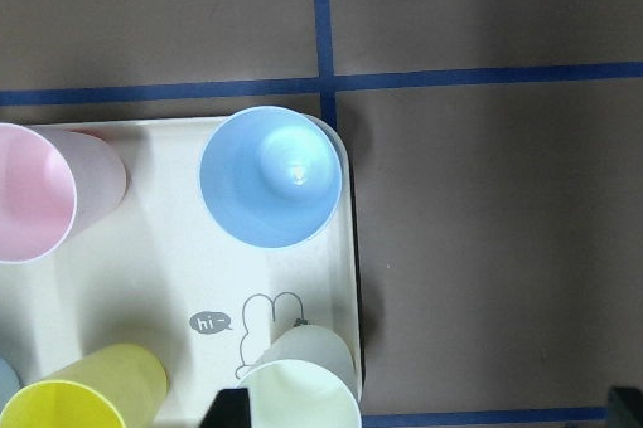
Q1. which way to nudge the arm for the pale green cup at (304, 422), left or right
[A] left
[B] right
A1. [A] left

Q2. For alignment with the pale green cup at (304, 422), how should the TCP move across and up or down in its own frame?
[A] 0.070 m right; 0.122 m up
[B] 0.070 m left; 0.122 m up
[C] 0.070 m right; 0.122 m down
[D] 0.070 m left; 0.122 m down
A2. [D] 0.070 m left; 0.122 m down

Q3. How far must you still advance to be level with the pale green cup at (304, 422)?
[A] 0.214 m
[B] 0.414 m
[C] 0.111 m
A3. [A] 0.214 m

